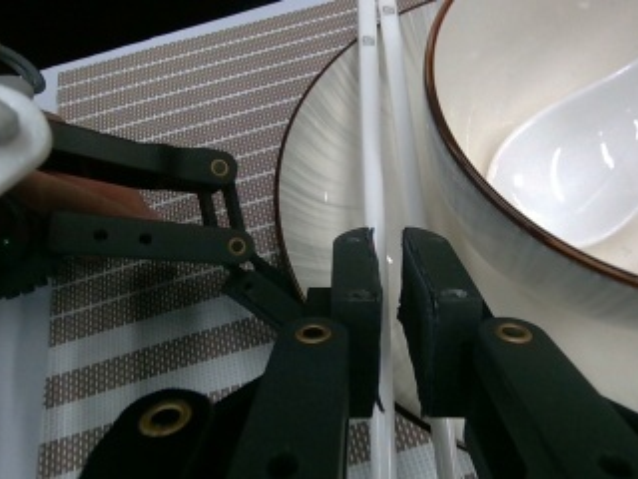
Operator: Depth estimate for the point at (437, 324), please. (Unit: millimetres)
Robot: I'd say 67 millimetres.
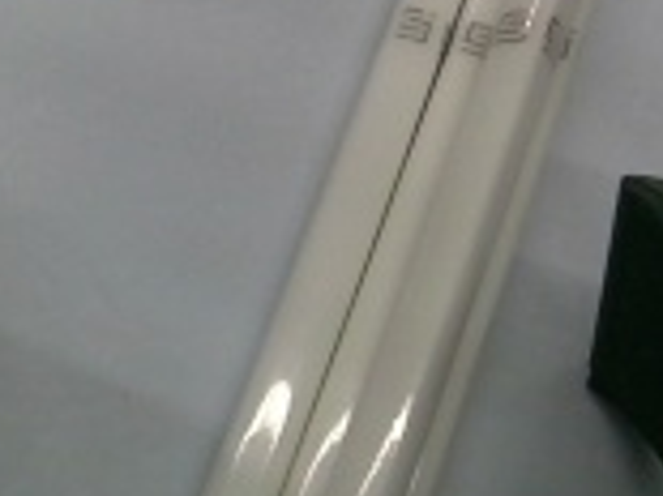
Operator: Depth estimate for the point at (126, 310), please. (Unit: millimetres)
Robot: I'd say 104 millimetres.
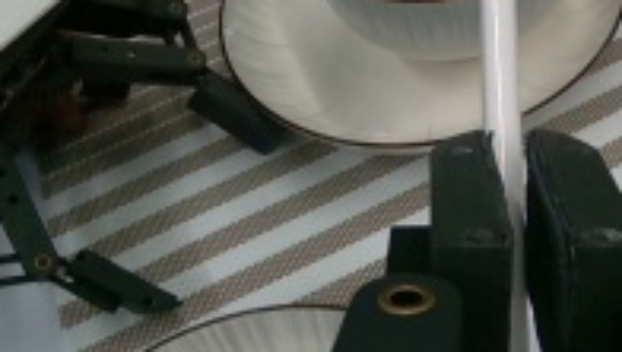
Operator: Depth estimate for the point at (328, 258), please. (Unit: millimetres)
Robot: I'd say 271 millimetres.
